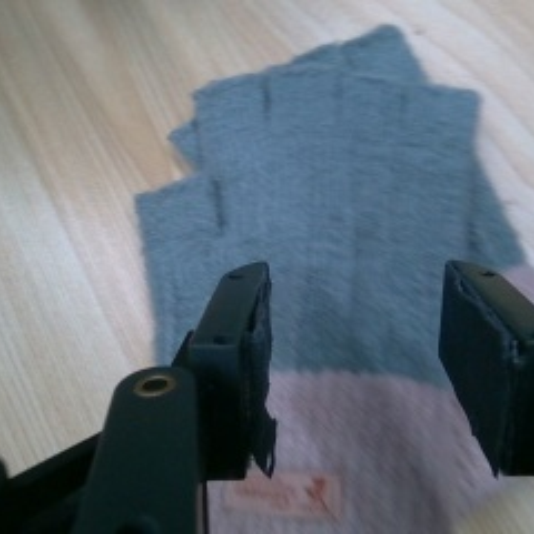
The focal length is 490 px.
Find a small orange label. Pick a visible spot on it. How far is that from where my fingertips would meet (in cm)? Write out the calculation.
Where the fingertips would meet: pixel (353, 295), depth ≈ 11.2 cm
Small orange label: pixel (294, 495), depth ≈ 14.4 cm
Ahead = object depth - fingertip depth = 14.4 - 11.2 = 3.2 cm
Right of the fingertips ≈ -1.5 cm
Down from the fingertips ≈ 6.2 cm
Total distance = sqrt(ahead^2 + right^2 + down^2) = sqrt(3.2^2 + (-1.5)^2 + 6.2^2) = 7.1 cm
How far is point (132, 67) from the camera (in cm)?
19.0
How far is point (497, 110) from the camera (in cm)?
17.4
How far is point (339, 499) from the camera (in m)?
0.143
